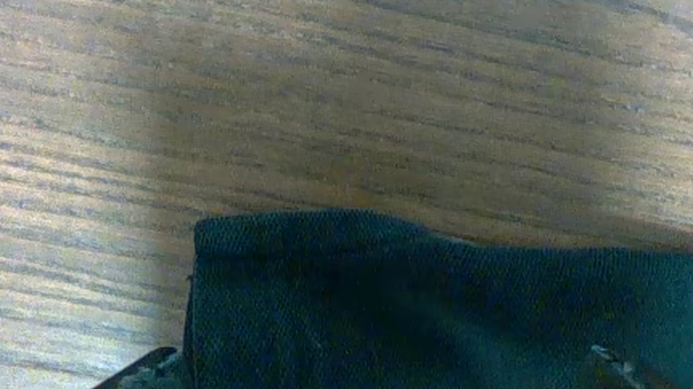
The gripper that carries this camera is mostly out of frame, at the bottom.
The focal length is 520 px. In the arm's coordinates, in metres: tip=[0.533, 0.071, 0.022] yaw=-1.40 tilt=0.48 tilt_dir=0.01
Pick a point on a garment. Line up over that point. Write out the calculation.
Garment: pixel (388, 341)
Spot straight below the gripper: (373, 339)
Offset right in the picture ≈ 0.003 m
Offset up in the picture ≈ -0.001 m
Picture right, in the arm's axes = (cos(yaw), sin(yaw)) = (cos(-1.40), sin(-1.40)) = (0.170, -0.985)
Picture up, in the arm's axes = (-sin(yaw), cos(yaw)) = (0.985, 0.170)
Move = offset right * picture right + offset up * picture up = 0.003 * (0.170, -0.985) + (-0.001) * (0.985, 0.170) = (0.000, -0.003) m
Target = tip + move = (0.533, 0.071) + (0.000, -0.003) = (0.533, 0.068) m
Length of the move = sqrt(0.000^2 + (-0.003)^2) = 0.003 m
Already lined up (within 0.02 m)? 0.003 < 0.02, so yes
